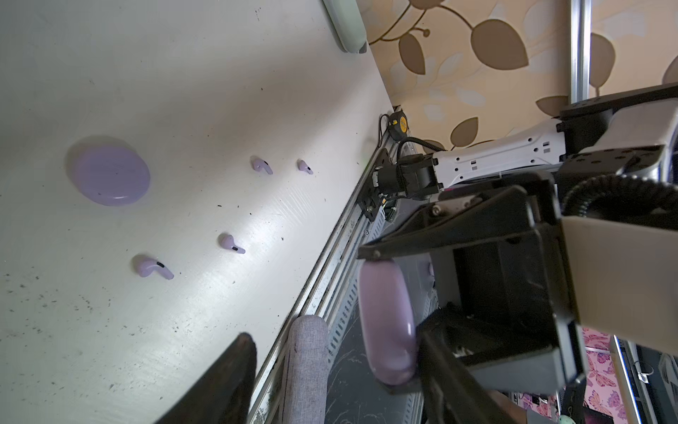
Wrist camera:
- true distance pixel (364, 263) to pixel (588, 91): 78.8 centimeters
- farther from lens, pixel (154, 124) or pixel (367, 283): pixel (154, 124)
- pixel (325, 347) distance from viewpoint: 34.5 centimeters
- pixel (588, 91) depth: 55.9 centimeters
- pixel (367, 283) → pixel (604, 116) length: 45.6 centimeters
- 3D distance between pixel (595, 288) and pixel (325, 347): 31.3 centimeters
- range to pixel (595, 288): 11.1 centimeters
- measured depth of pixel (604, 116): 33.2 centimeters
